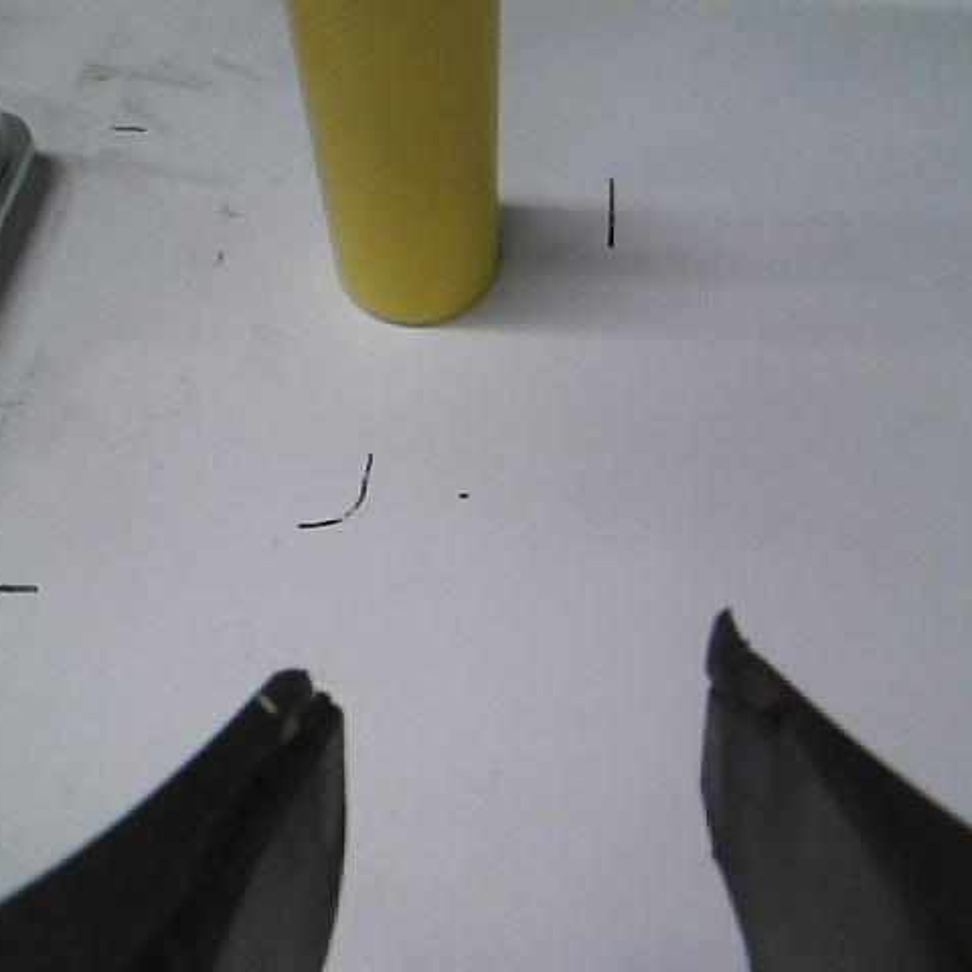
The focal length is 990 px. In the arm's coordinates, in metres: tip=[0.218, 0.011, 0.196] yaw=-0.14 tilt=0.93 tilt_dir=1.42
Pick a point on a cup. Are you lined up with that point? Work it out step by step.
Cup: pixel (397, 75)
Going straight down, the gripper lands at: (519, 947)
Offset right in the image ≈ -0.030 m
Offset up in the image ≈ 0.205 m
Image right, in the arm's axes = (cos(yaw), sin(yaw)) = (cos(-0.14), sin(-0.14)) = (0.990, -0.140)
Image up, in the arm's axes = (-sin(yaw), cos(yaw)) = (0.140, 0.990)
Move = offset right × image right + offset up × image up = -0.030 × (0.990, -0.140) + 0.205 × (0.140, 0.990) = (-0.001, 0.207) m
New position = tip + move = (0.218, 0.011) + (-0.001, 0.207) = (0.217, 0.218) m
Length of the move = √((-0.001)² + 0.207²) = 0.207 m
Lined up (within 0.02 m)? 0.207 ≥ 0.02, so no
